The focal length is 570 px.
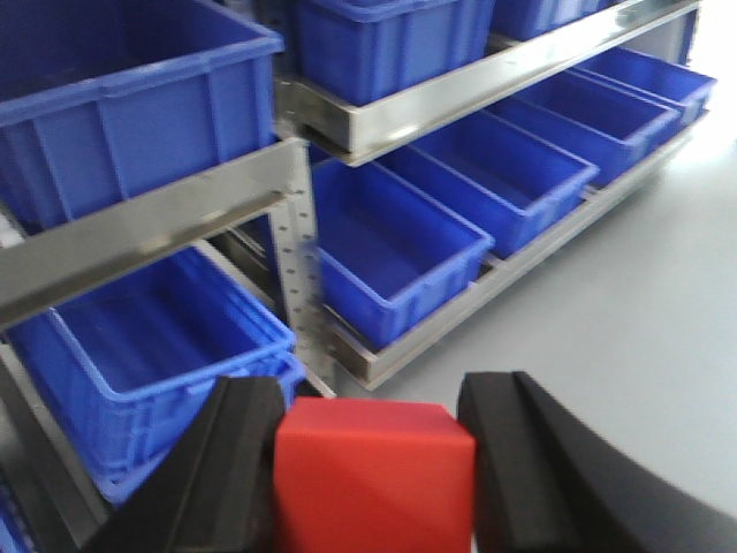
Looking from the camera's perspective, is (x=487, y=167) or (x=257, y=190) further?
(x=487, y=167)

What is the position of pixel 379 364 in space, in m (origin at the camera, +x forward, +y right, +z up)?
(1.217, 0.021, -0.229)

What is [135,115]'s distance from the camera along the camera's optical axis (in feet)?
2.162

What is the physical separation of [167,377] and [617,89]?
1708mm

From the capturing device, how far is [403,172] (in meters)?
1.619

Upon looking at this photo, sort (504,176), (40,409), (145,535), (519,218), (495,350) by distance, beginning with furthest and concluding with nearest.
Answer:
1. (504,176)
2. (495,350)
3. (519,218)
4. (40,409)
5. (145,535)

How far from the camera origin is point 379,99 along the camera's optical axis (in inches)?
37.53

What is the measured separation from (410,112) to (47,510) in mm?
899

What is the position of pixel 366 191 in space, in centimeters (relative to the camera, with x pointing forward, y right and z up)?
(155.2, -0.8, 18.0)

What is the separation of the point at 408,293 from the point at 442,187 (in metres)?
0.481

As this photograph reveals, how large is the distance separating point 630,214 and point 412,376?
1.110m

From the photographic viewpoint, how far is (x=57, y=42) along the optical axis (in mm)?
951

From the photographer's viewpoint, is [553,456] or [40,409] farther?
[40,409]

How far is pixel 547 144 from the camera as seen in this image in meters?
1.630

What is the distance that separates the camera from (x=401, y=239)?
1.503 m

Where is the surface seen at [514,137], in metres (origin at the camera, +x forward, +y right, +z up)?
(1.694, 0.429, 0.357)

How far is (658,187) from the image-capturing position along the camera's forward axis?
2.208 metres

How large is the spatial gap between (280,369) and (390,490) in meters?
0.909

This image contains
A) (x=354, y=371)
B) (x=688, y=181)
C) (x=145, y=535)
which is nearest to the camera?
(x=145, y=535)

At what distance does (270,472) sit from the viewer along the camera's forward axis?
9.8 centimetres

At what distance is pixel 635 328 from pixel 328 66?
1.122 meters

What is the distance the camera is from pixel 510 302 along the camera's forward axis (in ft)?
5.519

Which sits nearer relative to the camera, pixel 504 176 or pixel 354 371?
pixel 354 371
